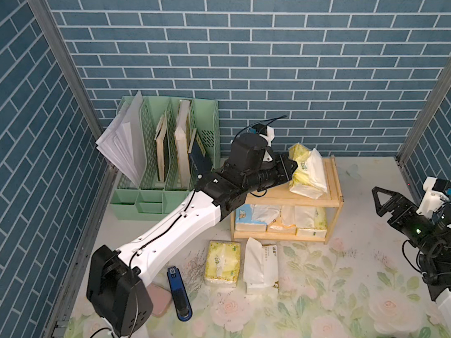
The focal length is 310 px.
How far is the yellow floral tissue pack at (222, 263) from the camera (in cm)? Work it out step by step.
Actual size: about 14.1 cm
Opposite edges: (222, 239), (222, 287)
Apparent size = 287 - 239 = 48 px
Depth = focal length * actual size / apparent size = 310 * 14.1 / 48 = 91.1 cm
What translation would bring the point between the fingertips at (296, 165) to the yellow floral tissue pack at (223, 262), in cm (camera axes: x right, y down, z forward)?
-19.3, 27.9, 15.0
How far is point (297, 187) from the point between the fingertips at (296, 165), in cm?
5.9
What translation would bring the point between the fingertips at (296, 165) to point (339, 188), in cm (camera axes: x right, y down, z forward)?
13.4, 5.8, 9.2
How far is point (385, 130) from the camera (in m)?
1.178
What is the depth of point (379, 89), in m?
1.036
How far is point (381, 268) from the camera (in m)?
0.949
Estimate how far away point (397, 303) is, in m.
0.875
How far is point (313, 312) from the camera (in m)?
0.860
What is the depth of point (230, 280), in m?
0.876
